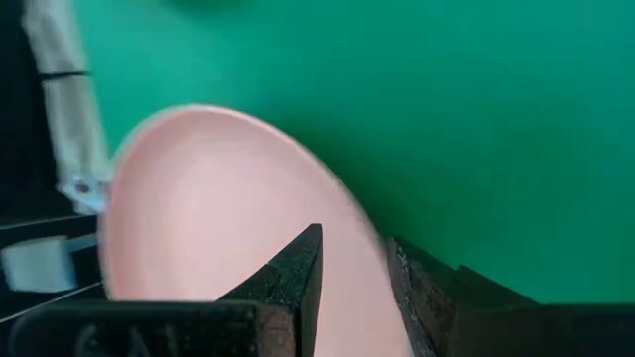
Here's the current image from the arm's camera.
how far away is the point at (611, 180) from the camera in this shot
98 mm
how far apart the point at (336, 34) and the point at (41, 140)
616 mm
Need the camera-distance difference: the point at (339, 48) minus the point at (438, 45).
21 mm
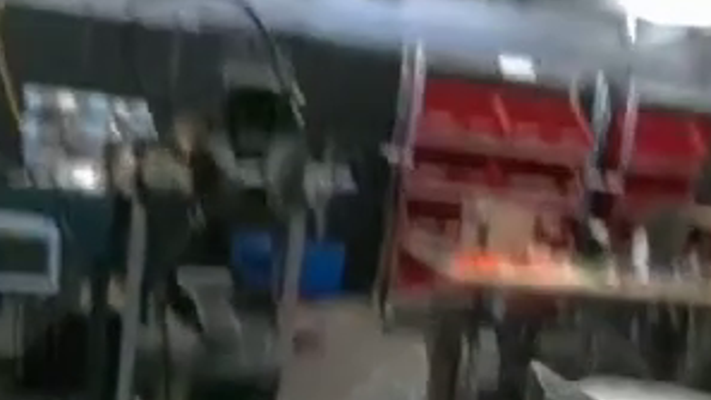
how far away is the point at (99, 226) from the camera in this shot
2428 mm
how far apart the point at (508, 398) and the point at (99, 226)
1532 mm
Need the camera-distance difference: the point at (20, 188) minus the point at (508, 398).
-380 mm
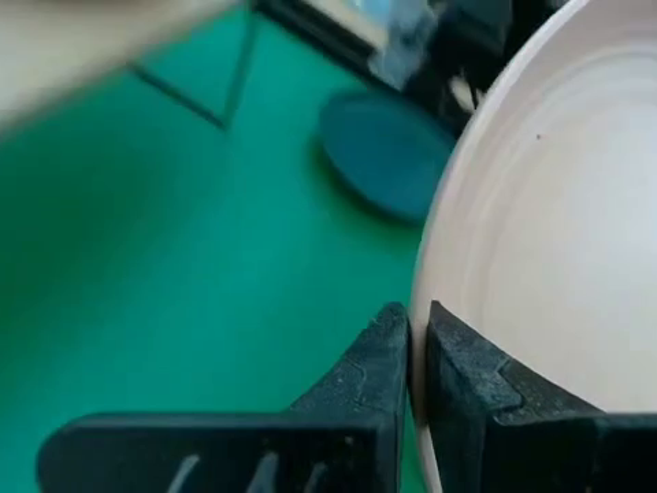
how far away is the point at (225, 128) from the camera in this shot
453 mm
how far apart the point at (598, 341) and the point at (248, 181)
342 mm
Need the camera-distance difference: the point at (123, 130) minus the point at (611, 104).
272 mm
